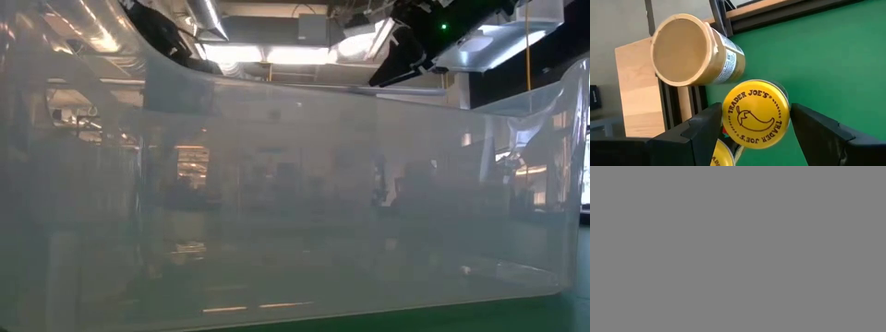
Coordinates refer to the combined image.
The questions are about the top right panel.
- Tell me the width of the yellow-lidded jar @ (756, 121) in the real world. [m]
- Around 0.044 meters, I'd say.
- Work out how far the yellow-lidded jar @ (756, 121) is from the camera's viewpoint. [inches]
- Maybe 3.9 inches.
